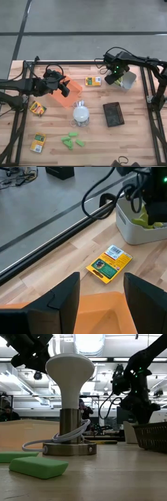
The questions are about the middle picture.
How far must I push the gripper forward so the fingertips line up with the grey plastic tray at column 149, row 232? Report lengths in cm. ~30.9 centimetres
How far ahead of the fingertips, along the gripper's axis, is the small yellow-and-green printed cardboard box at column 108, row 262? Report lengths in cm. ~26.4 centimetres
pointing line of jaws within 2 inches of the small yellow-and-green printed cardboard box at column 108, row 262 Nope
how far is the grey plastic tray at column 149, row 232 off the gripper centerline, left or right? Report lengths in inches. 6.2 inches to the right
